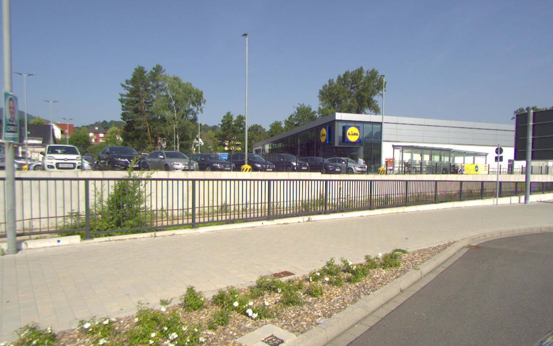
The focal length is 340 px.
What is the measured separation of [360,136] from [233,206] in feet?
85.0

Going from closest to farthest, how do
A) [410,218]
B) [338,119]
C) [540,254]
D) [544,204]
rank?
[540,254] < [410,218] < [544,204] < [338,119]

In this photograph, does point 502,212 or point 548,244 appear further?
point 502,212

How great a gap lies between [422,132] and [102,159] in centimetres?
3978

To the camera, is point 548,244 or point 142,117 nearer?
point 548,244

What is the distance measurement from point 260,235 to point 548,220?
11.5 metres

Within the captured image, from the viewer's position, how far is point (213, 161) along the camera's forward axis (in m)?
18.5

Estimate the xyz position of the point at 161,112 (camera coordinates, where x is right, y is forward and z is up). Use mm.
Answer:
(-25995, 76358, 13129)

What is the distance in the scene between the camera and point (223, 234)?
823cm

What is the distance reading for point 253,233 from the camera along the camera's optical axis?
853 cm

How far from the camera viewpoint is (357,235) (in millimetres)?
8673

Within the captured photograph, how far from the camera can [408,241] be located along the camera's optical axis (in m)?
8.10

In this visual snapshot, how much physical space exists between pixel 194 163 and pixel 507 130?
159ft

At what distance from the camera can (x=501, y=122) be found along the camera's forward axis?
48507mm

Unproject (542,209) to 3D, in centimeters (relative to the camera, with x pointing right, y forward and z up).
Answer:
(1306, 1715, -172)

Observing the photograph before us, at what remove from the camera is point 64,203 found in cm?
1399

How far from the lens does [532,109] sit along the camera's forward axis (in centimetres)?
2139

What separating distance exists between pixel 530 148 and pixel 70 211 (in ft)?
83.8

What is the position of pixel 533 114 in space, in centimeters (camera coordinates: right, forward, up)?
(1566, 2140, 343)

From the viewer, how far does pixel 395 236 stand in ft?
28.5

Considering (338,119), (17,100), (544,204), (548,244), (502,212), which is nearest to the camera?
(17,100)

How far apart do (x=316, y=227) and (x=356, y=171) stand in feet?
57.7

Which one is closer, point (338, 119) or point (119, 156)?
point (119, 156)
